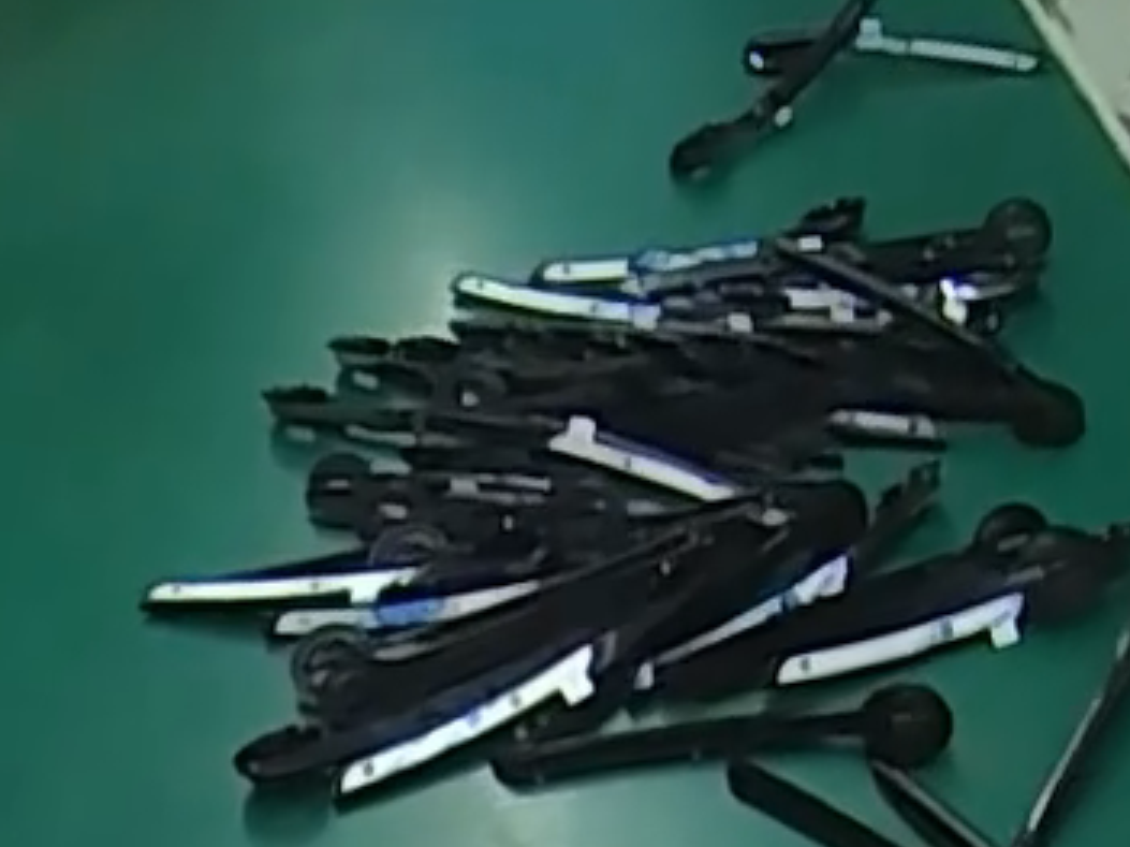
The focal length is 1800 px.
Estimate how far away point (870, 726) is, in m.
0.293
